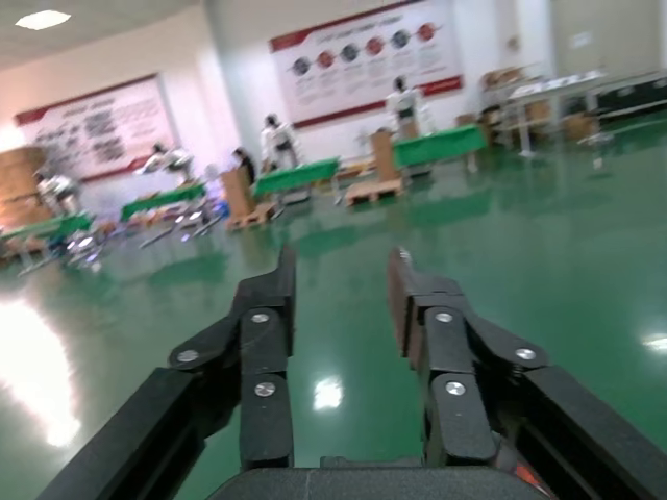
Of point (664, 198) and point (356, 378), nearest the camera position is point (356, 378).
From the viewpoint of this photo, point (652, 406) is 1.79 meters away.
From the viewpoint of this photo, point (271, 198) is 7.13 meters away.
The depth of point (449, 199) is 5.70 meters.
